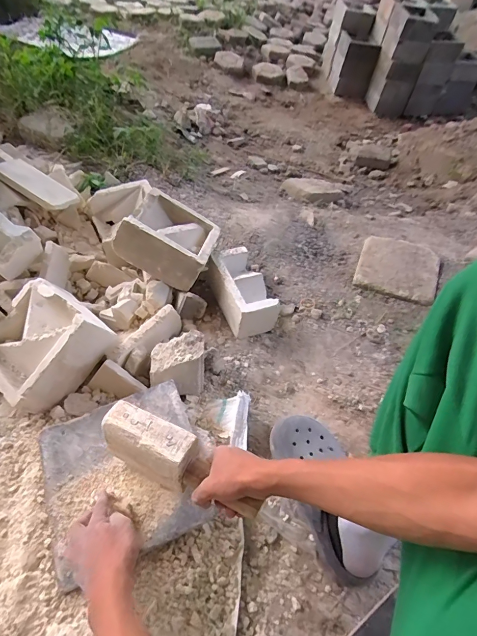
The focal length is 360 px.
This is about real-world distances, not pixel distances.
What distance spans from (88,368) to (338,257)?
0.718 metres

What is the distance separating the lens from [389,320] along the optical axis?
89.7cm

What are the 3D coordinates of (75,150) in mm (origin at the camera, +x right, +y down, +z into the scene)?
(-529, -542, 1174)

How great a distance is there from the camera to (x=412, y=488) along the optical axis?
34.7cm

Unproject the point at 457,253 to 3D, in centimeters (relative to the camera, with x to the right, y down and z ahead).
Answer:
(63.8, -18.9, 105.6)

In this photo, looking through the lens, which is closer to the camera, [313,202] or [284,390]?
[284,390]

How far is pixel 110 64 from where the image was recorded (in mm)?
1913

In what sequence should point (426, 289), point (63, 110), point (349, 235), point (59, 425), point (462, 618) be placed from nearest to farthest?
1. point (462, 618)
2. point (59, 425)
3. point (426, 289)
4. point (349, 235)
5. point (63, 110)

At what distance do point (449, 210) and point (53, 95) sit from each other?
1.494m

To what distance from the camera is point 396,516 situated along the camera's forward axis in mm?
350

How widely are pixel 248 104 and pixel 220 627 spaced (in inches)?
88.95

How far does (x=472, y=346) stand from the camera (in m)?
0.366

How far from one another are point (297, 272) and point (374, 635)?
749 millimetres

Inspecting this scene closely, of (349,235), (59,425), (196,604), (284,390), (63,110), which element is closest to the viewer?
(196,604)

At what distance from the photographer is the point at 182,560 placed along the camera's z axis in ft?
1.762

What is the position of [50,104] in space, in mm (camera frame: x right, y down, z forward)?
(-652, -740, 1258)

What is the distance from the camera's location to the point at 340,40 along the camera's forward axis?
186.5cm

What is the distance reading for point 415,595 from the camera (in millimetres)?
366

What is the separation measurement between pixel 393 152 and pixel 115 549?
2.068 meters

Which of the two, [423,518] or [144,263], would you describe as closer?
[423,518]

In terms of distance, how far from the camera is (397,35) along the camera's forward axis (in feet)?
5.788

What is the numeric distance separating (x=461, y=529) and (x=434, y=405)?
0.405 feet
